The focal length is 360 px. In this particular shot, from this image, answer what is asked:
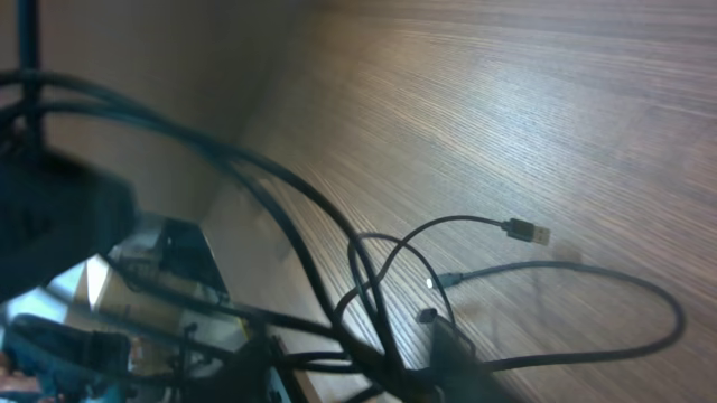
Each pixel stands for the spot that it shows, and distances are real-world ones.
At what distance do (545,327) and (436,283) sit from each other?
0.344 ft

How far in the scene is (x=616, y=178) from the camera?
0.887 feet

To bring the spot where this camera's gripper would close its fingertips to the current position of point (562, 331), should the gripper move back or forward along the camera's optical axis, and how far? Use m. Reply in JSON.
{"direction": "forward", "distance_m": 0.180}

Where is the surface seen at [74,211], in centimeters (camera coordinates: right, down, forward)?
(-6.7, 0.2, 8.6)

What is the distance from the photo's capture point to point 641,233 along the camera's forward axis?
25.3 centimetres

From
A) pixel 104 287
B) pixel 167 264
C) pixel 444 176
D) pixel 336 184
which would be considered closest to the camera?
pixel 444 176

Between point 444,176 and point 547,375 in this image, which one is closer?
point 547,375

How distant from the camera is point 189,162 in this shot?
2.457ft

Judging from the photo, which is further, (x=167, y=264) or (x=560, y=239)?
(x=167, y=264)

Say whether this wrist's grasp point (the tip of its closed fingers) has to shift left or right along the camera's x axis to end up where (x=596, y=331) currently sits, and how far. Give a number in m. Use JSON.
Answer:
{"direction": "right", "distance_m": 0.174}

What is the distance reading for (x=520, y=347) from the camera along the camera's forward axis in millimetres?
293

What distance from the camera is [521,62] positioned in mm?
347

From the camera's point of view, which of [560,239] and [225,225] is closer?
[560,239]

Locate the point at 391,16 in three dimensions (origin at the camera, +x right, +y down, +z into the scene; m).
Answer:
(0.050, -0.254, 0.498)

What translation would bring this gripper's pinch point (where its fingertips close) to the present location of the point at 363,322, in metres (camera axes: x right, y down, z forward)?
(0.010, 0.106, 0.323)

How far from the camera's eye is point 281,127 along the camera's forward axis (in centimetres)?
65.1

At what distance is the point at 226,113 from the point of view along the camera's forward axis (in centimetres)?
73.9

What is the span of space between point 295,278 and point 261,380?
45.5 centimetres

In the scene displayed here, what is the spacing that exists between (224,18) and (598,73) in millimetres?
609

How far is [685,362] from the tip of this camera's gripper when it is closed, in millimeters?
252

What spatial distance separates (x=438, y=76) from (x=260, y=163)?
381 mm

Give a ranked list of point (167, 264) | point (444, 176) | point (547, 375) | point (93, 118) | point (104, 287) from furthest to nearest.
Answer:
point (167, 264)
point (104, 287)
point (93, 118)
point (444, 176)
point (547, 375)

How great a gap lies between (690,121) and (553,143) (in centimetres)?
8.6

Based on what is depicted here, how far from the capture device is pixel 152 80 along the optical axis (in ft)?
2.122

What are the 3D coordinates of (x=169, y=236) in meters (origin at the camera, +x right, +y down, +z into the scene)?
(-1.104, 0.215, 2.155)

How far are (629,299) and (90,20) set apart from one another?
0.772 metres

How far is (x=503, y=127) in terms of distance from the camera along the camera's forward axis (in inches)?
13.59
